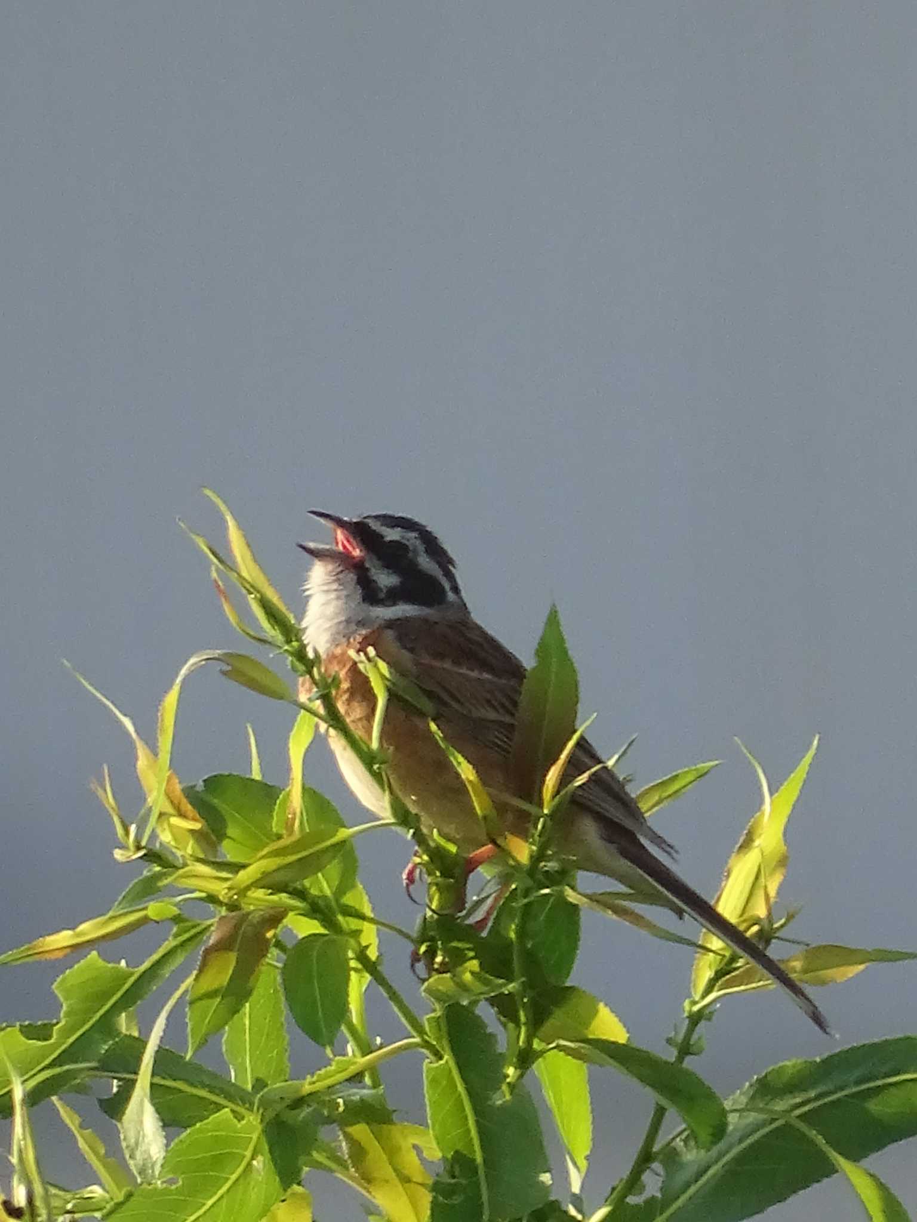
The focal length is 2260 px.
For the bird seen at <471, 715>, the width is 5.2 cm.
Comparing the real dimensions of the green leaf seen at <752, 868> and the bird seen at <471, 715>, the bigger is the bird.
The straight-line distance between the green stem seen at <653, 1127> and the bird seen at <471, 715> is 15.5 cm.
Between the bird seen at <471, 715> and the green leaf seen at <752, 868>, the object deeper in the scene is the bird.
